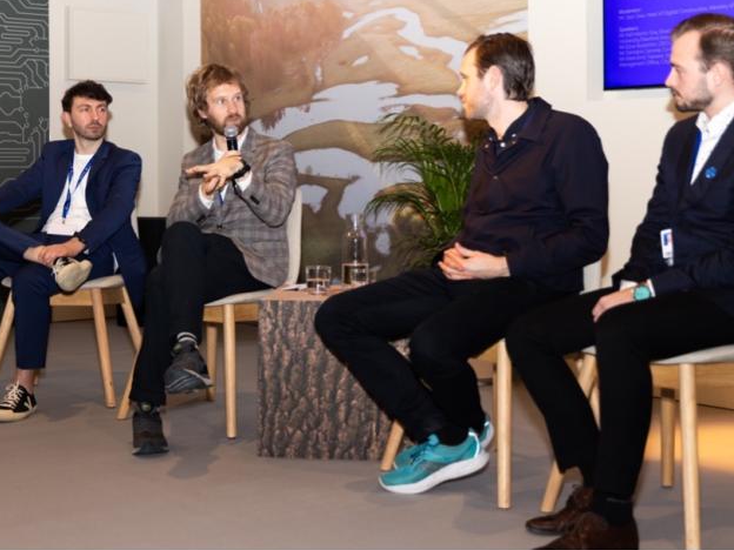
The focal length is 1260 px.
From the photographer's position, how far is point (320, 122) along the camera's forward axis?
6839mm

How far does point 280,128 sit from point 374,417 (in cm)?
344

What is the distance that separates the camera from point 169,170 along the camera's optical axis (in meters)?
7.81

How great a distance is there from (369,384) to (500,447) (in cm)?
43

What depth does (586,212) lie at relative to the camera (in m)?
3.37

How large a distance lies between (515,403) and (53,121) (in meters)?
3.84

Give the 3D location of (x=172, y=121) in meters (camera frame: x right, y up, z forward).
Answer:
(-1.20, 0.95, 7.80)

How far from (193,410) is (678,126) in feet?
7.50

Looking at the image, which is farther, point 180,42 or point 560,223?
point 180,42

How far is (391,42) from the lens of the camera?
6301 millimetres

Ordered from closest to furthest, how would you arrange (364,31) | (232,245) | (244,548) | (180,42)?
1. (244,548)
2. (232,245)
3. (364,31)
4. (180,42)

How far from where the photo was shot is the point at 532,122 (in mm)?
3511

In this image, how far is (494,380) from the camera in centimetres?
393

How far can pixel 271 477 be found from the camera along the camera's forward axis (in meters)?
3.75

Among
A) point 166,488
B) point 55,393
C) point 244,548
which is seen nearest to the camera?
point 244,548

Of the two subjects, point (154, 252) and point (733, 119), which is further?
point (154, 252)

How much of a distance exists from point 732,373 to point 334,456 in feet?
4.49

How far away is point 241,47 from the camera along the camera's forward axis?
732 cm

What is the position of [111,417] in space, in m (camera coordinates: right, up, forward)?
(-0.95, -0.53, 4.67)

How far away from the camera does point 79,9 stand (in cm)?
756

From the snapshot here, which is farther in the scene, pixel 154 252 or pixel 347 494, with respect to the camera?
pixel 154 252

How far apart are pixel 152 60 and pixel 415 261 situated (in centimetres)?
301

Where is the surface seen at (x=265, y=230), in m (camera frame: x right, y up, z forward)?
(-0.35, 0.15, 4.40)
